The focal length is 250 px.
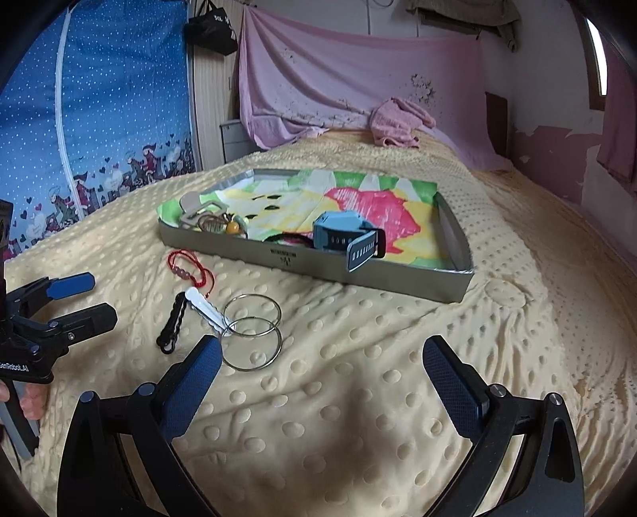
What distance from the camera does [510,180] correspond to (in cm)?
89.0

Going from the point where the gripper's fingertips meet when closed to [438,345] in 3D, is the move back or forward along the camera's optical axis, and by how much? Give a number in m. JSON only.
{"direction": "back", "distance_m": 0.036}

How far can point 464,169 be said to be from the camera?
2.373 ft

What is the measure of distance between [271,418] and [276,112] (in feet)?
4.830

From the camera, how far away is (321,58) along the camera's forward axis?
118.5 centimetres

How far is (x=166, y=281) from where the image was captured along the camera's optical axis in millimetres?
201

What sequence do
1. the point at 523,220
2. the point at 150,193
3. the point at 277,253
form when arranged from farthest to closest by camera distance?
the point at 523,220, the point at 150,193, the point at 277,253

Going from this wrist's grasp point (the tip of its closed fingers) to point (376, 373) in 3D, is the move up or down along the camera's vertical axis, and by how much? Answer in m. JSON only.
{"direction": "down", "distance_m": 0.027}

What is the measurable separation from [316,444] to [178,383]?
7.4cm

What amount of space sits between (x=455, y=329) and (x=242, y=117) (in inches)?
60.56

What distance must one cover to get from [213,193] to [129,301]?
0.752 ft

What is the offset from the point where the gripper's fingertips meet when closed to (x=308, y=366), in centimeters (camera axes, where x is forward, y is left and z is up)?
(1.5, 0.9, -2.5)

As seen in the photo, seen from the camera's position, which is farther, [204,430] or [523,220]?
[523,220]

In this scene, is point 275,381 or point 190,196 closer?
point 275,381

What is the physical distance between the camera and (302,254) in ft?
0.666

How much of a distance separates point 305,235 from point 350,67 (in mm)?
1596

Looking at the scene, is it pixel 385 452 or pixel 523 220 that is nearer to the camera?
pixel 385 452

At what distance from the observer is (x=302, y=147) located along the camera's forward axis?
34.25 inches

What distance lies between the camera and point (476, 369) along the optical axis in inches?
5.07

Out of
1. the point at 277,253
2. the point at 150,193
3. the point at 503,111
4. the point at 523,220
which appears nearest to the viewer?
the point at 277,253

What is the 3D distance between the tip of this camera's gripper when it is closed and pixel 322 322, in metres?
0.041

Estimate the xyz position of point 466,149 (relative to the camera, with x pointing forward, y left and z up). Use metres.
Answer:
(1.120, -0.848, 0.691)

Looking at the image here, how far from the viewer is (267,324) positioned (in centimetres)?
17.0

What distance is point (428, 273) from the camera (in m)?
0.181

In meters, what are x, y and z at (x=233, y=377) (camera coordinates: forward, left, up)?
(0.137, 0.054, -0.069)

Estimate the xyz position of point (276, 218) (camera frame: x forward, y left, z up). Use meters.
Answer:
(0.315, 0.058, 0.065)

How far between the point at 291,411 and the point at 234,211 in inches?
11.68
